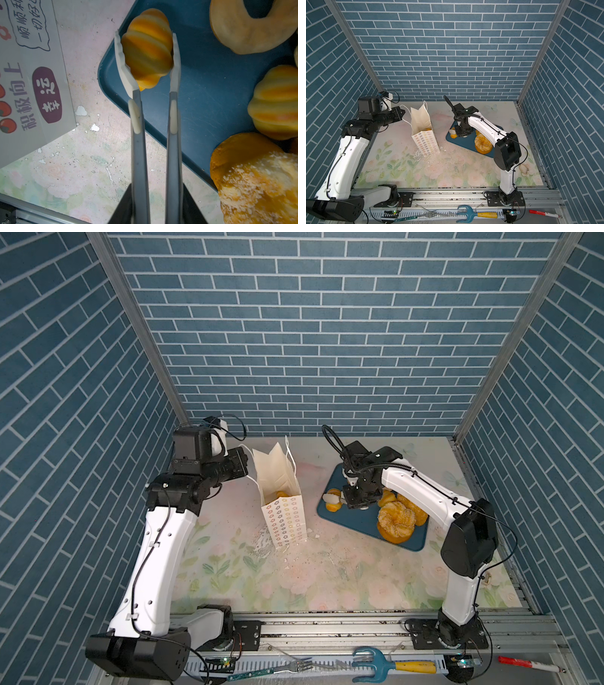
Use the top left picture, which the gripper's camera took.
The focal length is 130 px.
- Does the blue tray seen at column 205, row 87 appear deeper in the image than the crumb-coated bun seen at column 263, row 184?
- yep
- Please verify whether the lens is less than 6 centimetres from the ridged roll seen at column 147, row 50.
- nope
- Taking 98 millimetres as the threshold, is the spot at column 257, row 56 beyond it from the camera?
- yep
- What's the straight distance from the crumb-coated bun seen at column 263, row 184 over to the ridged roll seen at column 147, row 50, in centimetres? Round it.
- 18 centimetres
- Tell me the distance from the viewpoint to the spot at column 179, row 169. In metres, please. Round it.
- 0.07 metres
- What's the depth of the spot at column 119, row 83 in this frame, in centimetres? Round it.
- 20 centimetres
